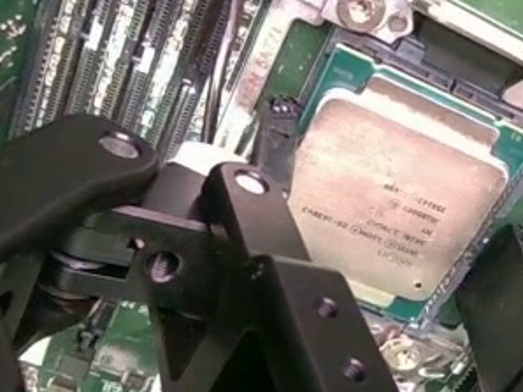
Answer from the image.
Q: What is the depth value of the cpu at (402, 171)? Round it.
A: 14 cm
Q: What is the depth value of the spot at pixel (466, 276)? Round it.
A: 15 cm
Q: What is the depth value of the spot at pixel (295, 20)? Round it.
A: 13 cm
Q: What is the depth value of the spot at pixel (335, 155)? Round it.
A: 14 cm
